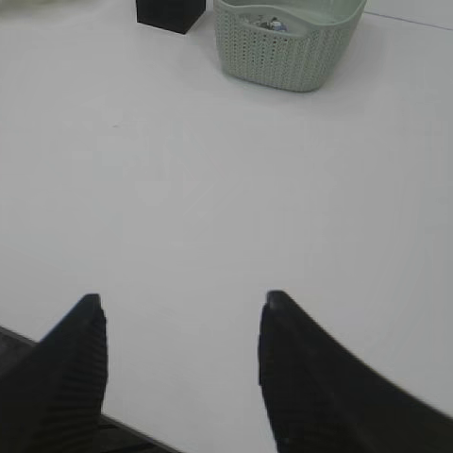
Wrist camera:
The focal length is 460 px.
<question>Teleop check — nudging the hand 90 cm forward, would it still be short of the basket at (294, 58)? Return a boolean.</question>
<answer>False</answer>
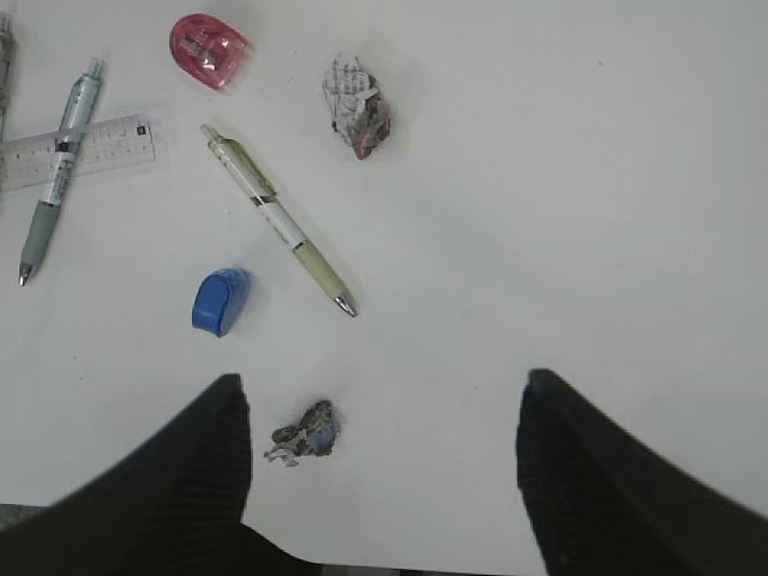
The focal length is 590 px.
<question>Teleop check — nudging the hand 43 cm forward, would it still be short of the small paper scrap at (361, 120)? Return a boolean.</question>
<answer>False</answer>
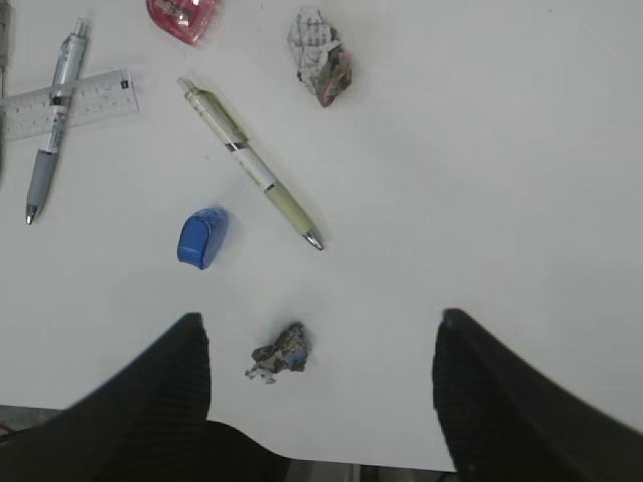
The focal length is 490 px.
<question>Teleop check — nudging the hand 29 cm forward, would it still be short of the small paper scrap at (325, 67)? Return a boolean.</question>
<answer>False</answer>
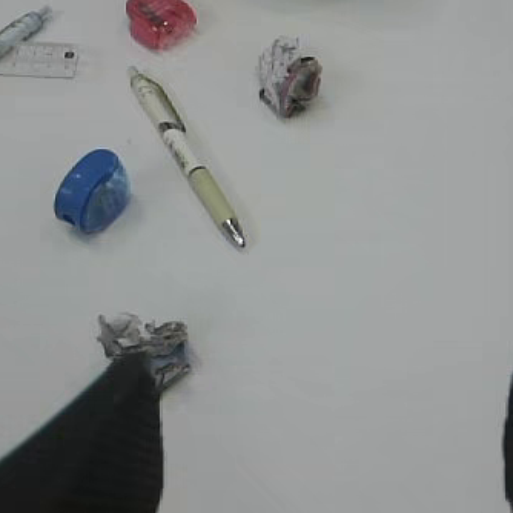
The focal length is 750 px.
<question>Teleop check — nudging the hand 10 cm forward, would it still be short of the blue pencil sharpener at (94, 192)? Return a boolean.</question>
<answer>True</answer>
